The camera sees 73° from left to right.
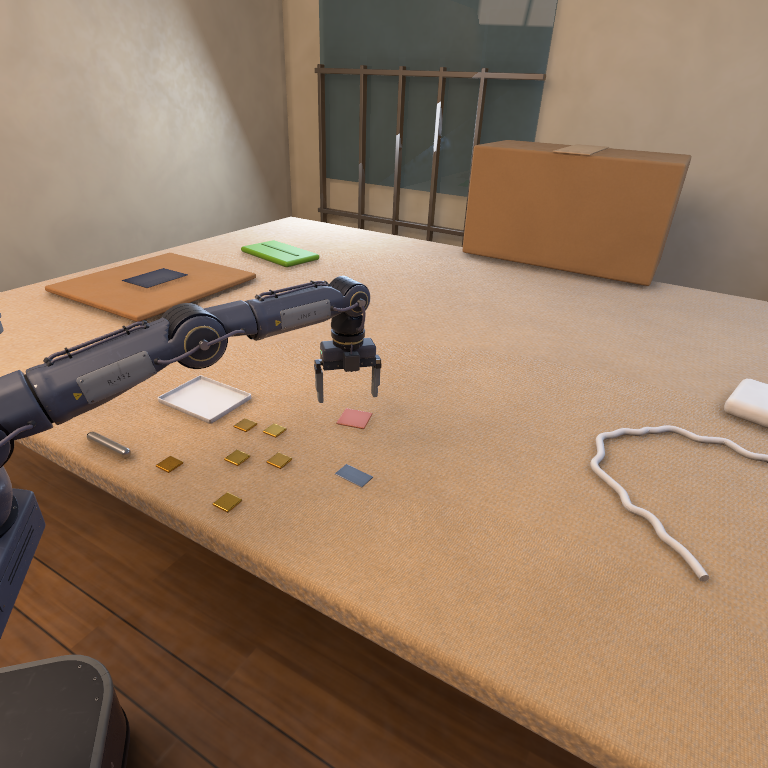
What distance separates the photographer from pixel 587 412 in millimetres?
1315

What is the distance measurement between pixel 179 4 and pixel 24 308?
2015 millimetres

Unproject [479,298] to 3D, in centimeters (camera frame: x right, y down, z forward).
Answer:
(36.9, -33.0, 201.3)

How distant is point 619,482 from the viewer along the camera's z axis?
108.0 centimetres

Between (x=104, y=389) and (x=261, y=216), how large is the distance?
3.211 metres

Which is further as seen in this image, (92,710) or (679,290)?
(679,290)

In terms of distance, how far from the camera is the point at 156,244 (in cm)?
302.8

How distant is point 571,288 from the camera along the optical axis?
7.088 feet

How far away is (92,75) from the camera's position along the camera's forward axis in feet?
8.110

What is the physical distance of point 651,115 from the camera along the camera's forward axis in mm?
2623

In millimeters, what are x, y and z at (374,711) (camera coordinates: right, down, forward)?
(-25, 853, 1356)

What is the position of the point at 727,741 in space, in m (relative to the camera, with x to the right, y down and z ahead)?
(0.428, 0.446, 0.649)

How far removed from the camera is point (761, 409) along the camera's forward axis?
127.3 centimetres

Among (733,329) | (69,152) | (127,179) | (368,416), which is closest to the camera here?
(368,416)

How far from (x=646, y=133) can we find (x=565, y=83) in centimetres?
49.9

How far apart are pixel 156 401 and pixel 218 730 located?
0.837 metres

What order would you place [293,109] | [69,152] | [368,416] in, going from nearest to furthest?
[368,416], [69,152], [293,109]

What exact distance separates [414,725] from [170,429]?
964 millimetres

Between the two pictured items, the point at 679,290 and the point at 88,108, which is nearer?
the point at 679,290

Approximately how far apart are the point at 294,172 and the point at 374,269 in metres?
1.964

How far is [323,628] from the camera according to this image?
155.8 cm

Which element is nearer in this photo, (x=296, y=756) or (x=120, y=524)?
(x=296, y=756)

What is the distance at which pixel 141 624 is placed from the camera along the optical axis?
5.074 feet
